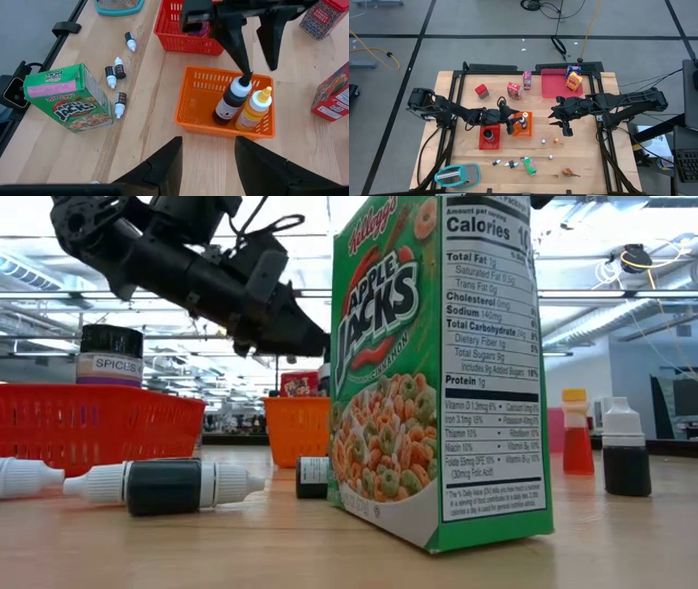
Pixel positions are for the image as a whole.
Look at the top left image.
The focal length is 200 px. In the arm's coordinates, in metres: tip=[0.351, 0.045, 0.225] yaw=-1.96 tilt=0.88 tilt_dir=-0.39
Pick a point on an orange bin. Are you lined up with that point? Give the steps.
Orange bin: pixel (194, 99)
Going straight down, the gripper lands at: (197, 194)
Offset right in the picture ≈ -0.001 m
Offset up in the picture ≈ 0.167 m
Picture right, in the arm's axes = (cos(yaw), sin(yaw)) = (cos(-1.96), sin(-1.96)) = (-0.379, -0.925)
Picture up, in the arm's axes = (-sin(yaw), cos(yaw)) = (0.925, -0.379)
Move = offset right × picture right + offset up × picture up = -0.001 × (-0.379, -0.925) + 0.167 × (0.925, -0.379) = (0.155, -0.062) m
Goal = tip + move = (0.351, 0.045) + (0.155, -0.062) = (0.506, -0.017) m
Distance to move = √(0.155² + (-0.062)²) = 0.167 m
Lined up (within 0.02 m)? 0.167 ≥ 0.02, so no
